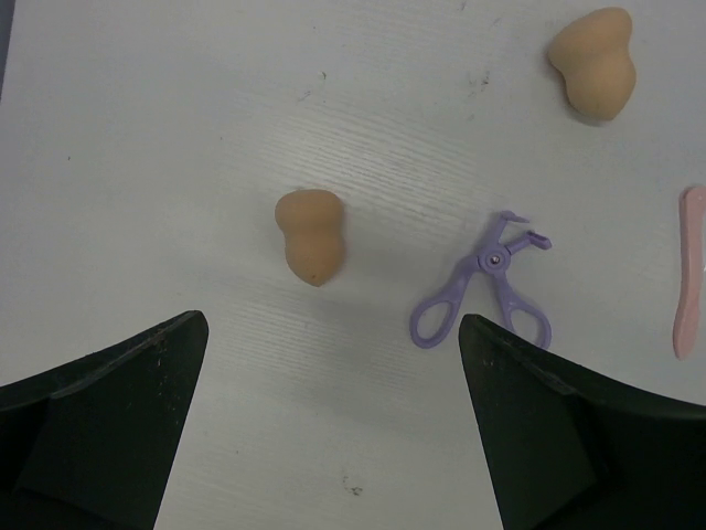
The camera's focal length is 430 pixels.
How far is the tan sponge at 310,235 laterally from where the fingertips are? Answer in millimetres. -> About 16 millimetres left.
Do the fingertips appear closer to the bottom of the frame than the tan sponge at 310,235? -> Yes.
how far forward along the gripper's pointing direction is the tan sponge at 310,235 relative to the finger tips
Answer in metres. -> About 0.086 metres, forward only.
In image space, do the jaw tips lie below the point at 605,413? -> No.
